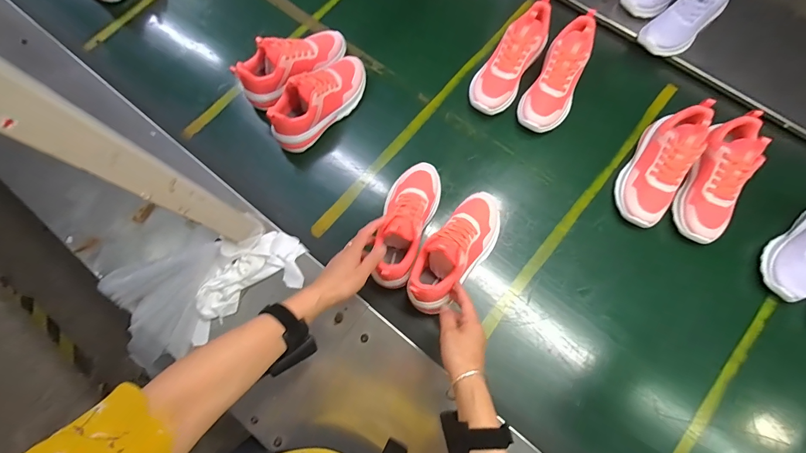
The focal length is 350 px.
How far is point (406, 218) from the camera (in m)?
0.555
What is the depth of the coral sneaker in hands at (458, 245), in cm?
58.5
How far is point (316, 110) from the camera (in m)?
0.645
